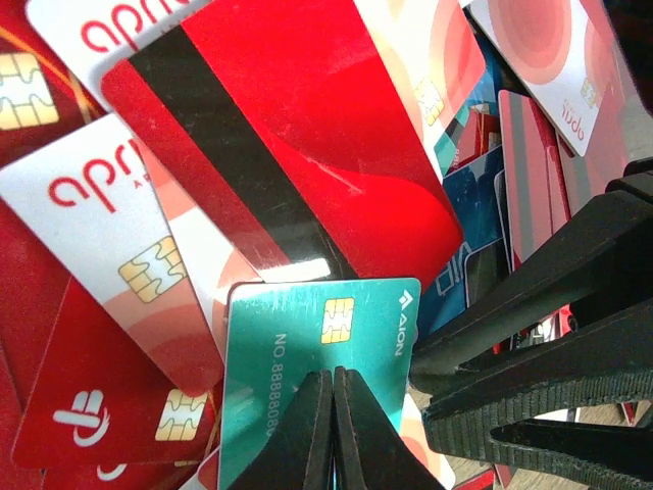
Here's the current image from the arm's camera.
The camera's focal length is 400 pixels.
**Hey, which is nearer the camera, the spot at pixel (600,183) or the spot at pixel (506,209)?
[A] the spot at pixel (506,209)
[B] the spot at pixel (600,183)**
A

**I want to know how far the spot at pixel (600,183) is from the spot at pixel (506,209).
[A] 2.2 inches
[B] 1.5 inches
[C] 3.2 inches**
C

**Which sits closer to the camera, the spot at pixel (622,99) or the spot at pixel (560,278), in this frame?
[A] the spot at pixel (622,99)
[B] the spot at pixel (560,278)**
B

**How far back from the lens is the spot at pixel (475,196)?
[A] 5.2 inches
[B] 9.1 inches**
A

